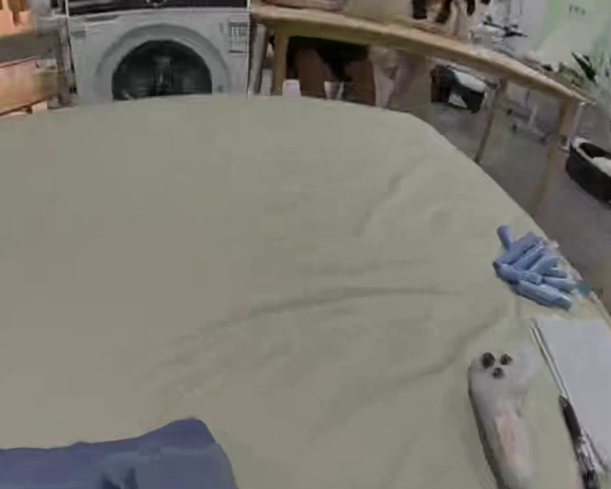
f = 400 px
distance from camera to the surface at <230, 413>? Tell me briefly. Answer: Measured from the camera, the surface at <230, 413> is 277mm away.
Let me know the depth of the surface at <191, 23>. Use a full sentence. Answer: The distance between the camera and the surface at <191, 23> comes out to 1195mm.
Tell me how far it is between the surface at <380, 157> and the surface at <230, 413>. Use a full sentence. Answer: distance from the surface at <380, 157> to the surface at <230, 413> is roughly 588mm
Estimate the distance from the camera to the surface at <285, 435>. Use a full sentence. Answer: Seen from the camera, the surface at <285, 435> lies at a depth of 273mm.
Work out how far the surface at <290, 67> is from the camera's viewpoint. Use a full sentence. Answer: Seen from the camera, the surface at <290, 67> lies at a depth of 1975mm.
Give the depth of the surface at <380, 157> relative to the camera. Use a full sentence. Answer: The picture puts the surface at <380, 157> at a depth of 753mm.
